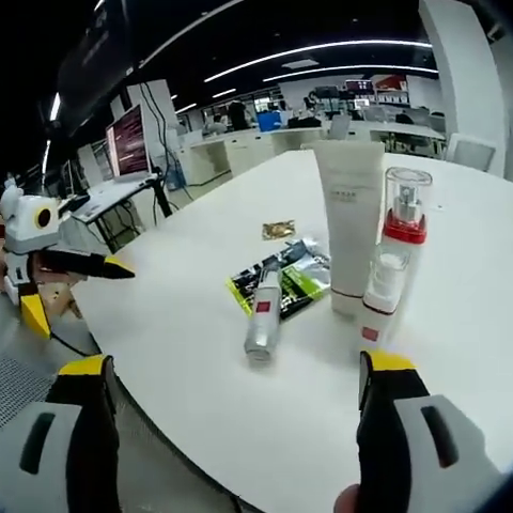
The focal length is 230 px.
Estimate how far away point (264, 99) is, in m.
4.704
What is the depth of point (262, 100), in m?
4.727
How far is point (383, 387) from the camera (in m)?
0.065
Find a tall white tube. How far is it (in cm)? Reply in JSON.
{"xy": [350, 165], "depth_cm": 15.5}
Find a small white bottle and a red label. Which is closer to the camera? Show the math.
Small white bottle: pixel (264, 323), depth ≈ 22.8 cm
Red label: pixel (369, 333), depth ≈ 15.8 cm
Comparison: 15.8 < 22.8
Closer: red label
